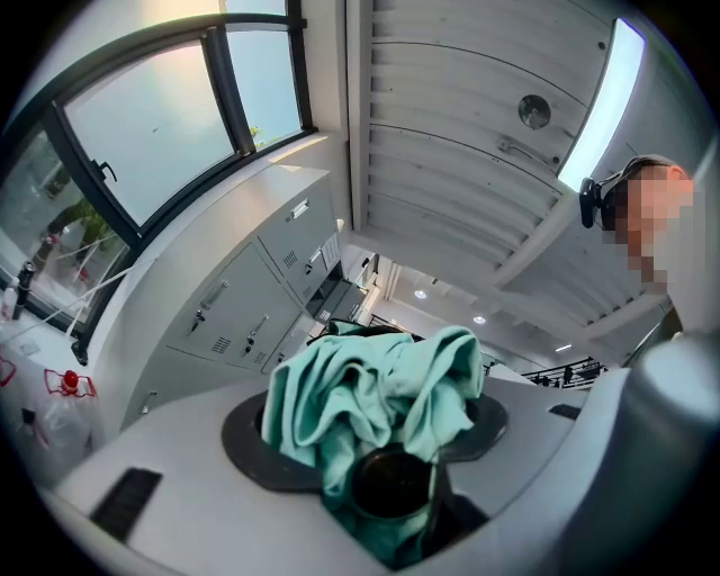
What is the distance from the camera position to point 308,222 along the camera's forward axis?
0.736 m

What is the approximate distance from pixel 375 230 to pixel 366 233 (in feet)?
0.452

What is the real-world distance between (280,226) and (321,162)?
0.946 metres

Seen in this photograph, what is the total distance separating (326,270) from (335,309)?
0.349 metres

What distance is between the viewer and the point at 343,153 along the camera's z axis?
4.399ft

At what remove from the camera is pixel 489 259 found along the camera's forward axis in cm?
171.7

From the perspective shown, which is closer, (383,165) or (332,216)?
(332,216)

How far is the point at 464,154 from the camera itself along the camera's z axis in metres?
1.077

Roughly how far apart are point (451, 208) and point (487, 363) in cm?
742.6

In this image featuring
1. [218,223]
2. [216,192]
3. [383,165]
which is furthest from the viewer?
[383,165]

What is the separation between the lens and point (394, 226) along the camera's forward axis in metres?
2.119

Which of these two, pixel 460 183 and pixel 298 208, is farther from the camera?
pixel 460 183

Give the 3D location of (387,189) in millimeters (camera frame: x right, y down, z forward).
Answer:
(302, -1081, 1744)

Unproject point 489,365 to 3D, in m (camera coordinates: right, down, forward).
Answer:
(5.483, 3.376, 5.789)

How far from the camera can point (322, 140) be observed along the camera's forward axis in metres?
1.044

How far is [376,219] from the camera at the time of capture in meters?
2.176

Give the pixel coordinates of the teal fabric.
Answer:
(376, 392)

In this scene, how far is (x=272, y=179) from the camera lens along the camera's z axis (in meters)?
0.685
